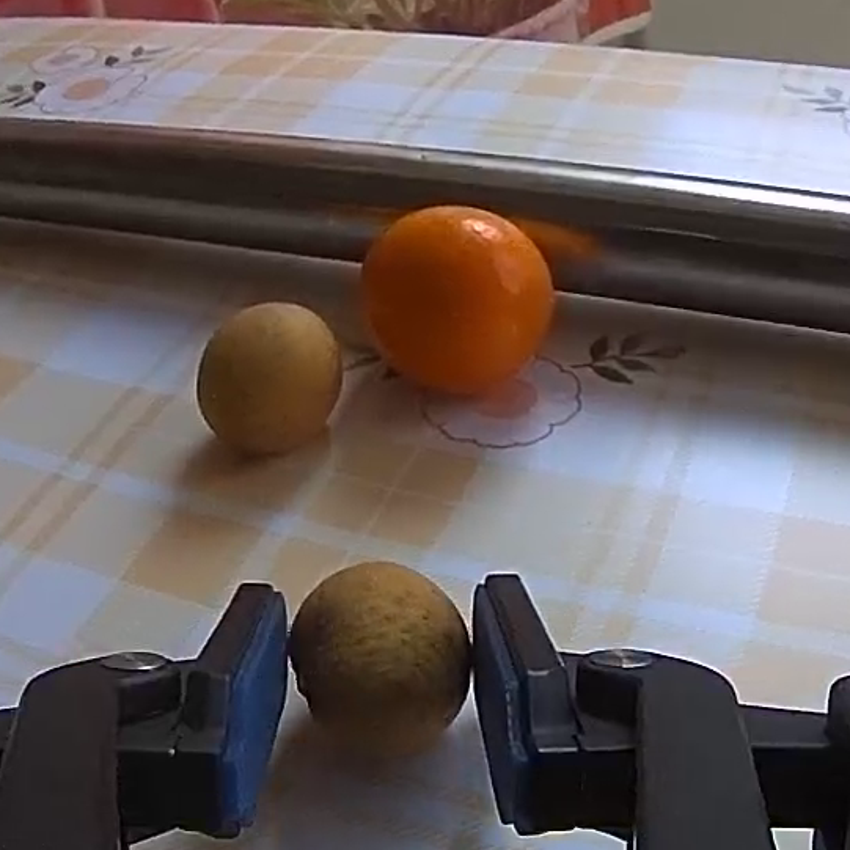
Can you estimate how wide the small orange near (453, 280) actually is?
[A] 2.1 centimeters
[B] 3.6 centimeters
[B]

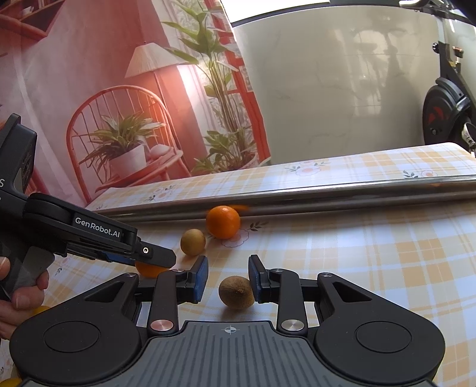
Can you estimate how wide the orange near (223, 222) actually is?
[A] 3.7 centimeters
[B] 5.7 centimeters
[A]

